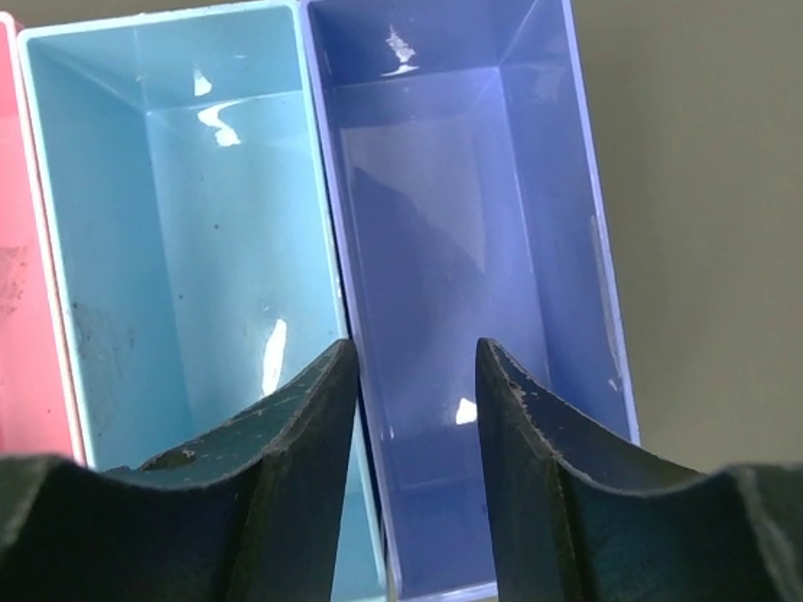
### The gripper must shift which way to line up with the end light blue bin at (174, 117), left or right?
left

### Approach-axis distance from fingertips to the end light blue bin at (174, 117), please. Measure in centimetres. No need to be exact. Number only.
11

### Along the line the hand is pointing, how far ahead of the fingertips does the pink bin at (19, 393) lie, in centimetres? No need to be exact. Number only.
2

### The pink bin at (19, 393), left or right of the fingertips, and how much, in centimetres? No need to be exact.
15 to the left

